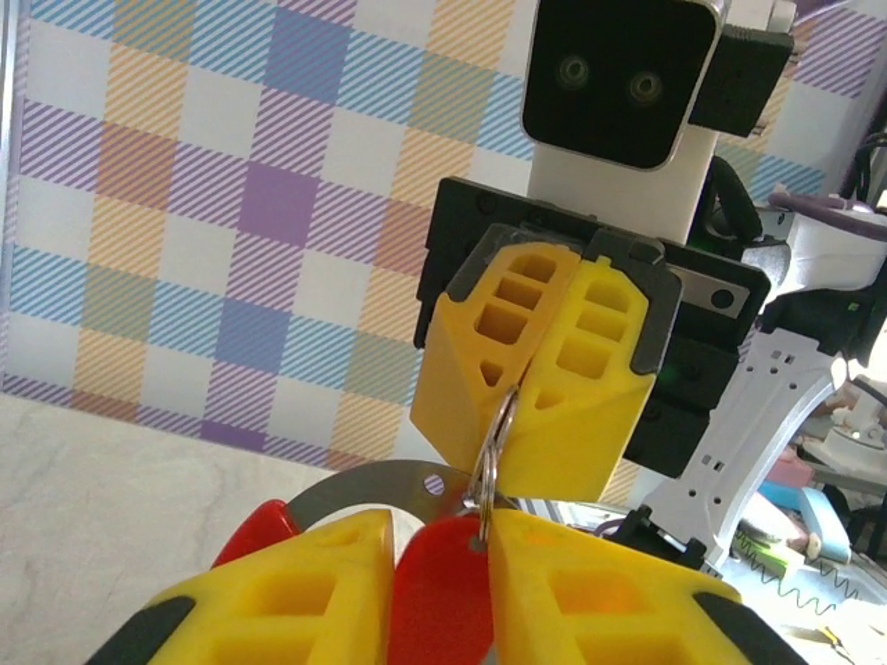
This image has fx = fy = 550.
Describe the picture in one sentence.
Two robot grippers with yellow fingers meet around a red item with metal rings and a curved grey metal piece, in front of a pastel plaid surface.

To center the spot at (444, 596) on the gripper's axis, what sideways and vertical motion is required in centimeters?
0.1 cm to the right; 1.5 cm down

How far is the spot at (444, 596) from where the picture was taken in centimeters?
10.0 cm

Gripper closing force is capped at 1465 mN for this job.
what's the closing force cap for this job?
The closing force cap is 1465 mN.

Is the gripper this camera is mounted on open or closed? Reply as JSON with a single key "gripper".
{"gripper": "closed"}

